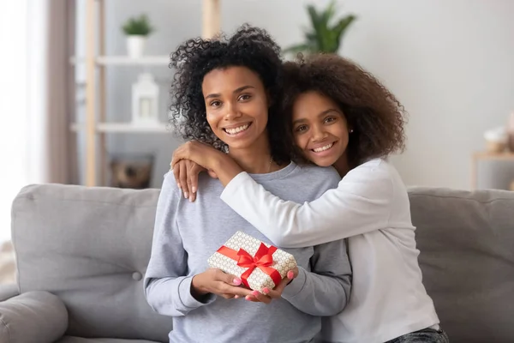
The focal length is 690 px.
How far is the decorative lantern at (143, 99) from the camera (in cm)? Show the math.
Edges: (145, 72), (145, 125)
Actual span: about 36.7 cm
Apparent span = 125 - 72 = 53 px
Distance from the camera = focal length * actual span / apparent span = 690 * 36.7 / 53 = 477.8 cm
